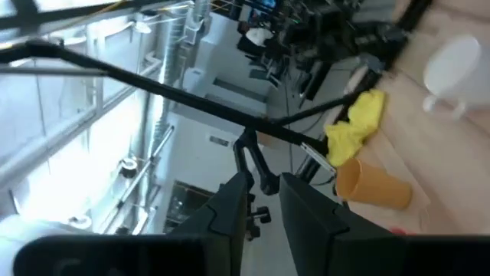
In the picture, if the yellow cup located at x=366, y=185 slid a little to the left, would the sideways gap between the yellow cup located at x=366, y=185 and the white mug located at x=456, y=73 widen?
yes
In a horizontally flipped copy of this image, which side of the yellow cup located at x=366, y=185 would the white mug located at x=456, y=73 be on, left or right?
left
